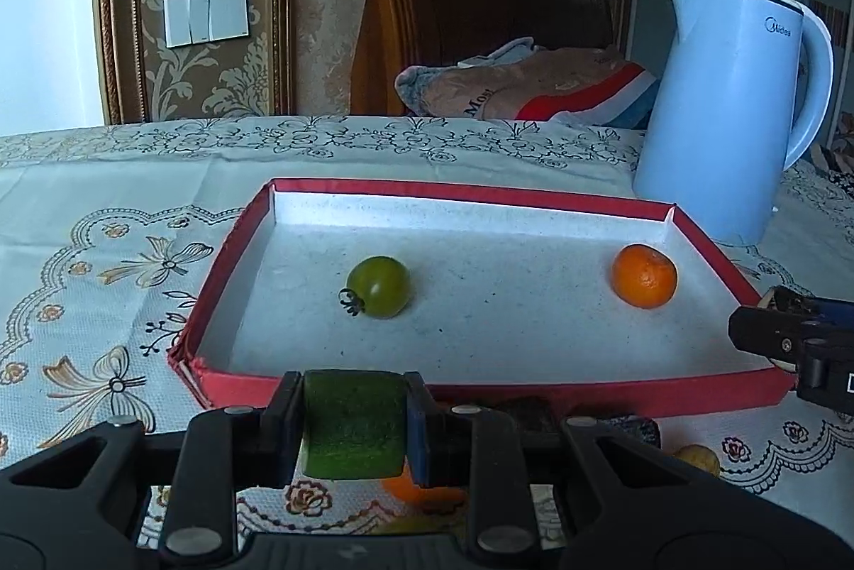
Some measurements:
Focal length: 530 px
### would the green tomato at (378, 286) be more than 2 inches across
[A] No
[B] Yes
A

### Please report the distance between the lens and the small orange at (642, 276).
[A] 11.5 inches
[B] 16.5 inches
A

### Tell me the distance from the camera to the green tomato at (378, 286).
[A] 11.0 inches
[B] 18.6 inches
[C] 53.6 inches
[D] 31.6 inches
A

